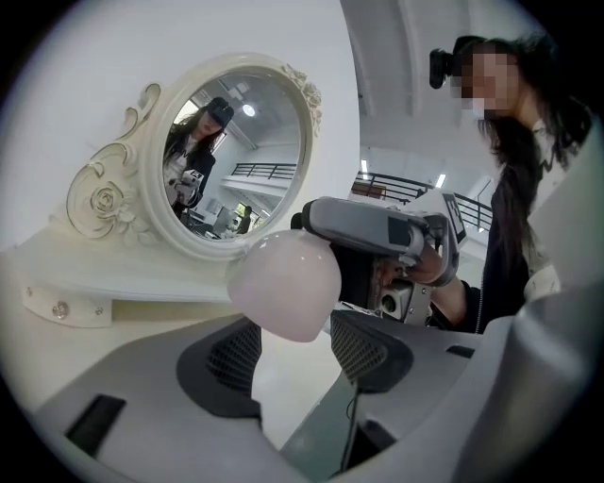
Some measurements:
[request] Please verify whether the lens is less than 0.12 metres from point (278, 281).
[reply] yes
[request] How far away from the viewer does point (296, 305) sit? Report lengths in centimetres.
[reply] 7.5 centimetres
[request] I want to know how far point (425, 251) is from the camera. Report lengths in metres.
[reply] 0.103 metres
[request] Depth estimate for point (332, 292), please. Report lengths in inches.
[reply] 3.4 inches
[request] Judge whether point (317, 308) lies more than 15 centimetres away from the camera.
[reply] no
